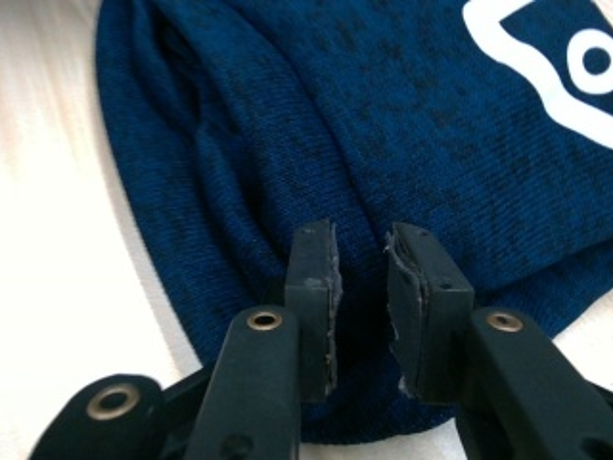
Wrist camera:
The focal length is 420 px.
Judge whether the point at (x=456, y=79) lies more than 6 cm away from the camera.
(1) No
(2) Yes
2
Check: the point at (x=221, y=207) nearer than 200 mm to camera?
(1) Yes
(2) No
1
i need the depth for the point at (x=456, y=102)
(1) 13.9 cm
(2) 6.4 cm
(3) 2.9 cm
1
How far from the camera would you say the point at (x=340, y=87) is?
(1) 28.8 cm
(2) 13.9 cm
2
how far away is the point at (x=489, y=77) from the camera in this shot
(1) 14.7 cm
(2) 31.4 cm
1
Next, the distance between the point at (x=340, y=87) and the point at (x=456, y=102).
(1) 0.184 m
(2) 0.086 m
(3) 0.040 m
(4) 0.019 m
3
